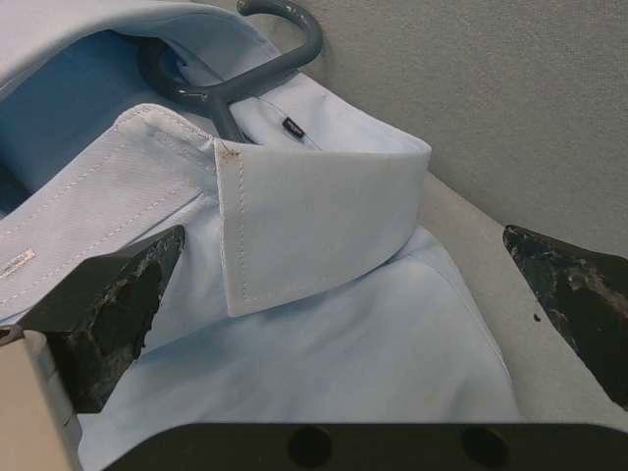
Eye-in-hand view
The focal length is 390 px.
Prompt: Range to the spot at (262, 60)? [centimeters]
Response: 18.7 cm

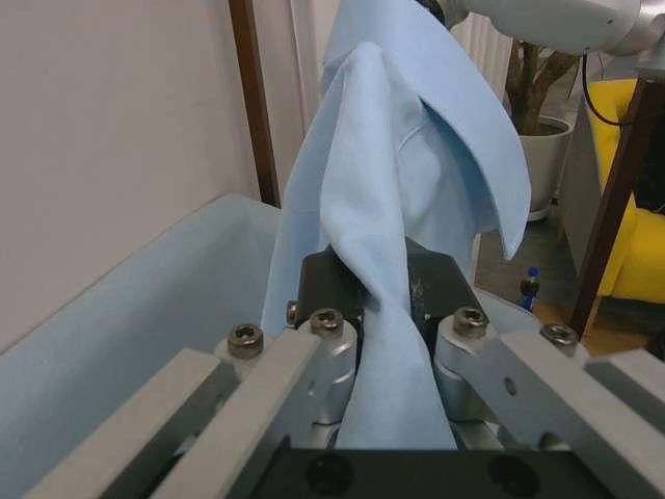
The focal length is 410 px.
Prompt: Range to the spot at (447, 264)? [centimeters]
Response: 16.7 cm

